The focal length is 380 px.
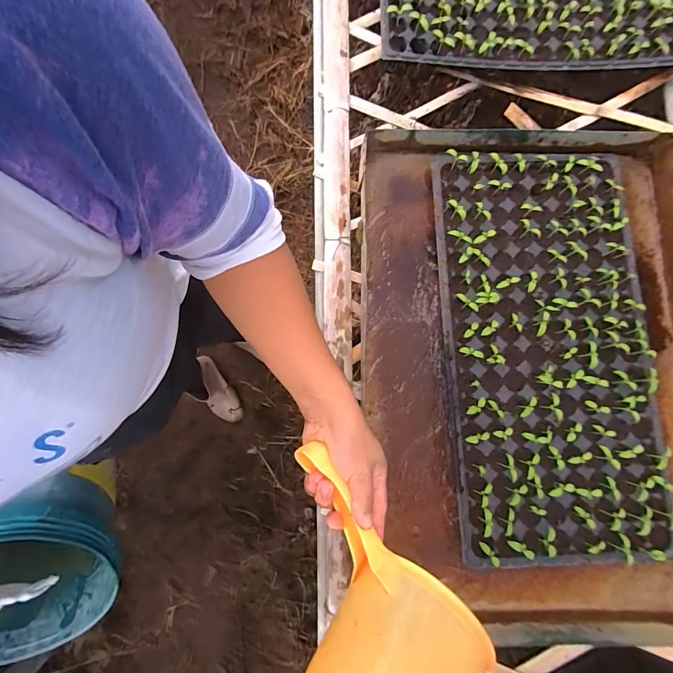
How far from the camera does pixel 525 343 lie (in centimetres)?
60.6

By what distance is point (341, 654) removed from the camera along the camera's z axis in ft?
1.182

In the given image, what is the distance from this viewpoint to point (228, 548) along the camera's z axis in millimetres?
1403

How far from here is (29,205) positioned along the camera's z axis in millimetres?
132

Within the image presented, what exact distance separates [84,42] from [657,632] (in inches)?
32.83

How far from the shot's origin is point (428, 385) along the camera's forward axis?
0.622 m

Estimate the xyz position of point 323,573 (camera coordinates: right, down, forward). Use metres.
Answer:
(-0.020, 0.346, 0.574)

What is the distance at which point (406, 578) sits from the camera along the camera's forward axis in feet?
1.300

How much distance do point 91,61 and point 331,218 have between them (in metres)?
0.530

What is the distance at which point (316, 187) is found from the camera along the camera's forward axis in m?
0.652

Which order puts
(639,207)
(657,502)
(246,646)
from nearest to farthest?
1. (657,502)
2. (639,207)
3. (246,646)

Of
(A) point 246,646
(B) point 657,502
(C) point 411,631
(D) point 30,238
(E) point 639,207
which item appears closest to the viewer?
(D) point 30,238

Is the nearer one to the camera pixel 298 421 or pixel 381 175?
pixel 381 175

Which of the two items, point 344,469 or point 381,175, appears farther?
point 381,175

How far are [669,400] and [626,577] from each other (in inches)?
11.21

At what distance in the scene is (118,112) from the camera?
14.1 centimetres

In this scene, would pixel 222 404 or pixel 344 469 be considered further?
pixel 222 404

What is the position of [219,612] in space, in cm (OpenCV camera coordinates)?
(-41.4, 97.3, 137.5)

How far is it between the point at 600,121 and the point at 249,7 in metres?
1.686

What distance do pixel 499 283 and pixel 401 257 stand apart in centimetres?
15.7

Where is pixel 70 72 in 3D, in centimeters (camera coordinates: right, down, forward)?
(-8.5, -8.5, 11.6)

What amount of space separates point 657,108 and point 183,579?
1886mm

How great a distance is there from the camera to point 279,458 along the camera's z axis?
56.38 inches
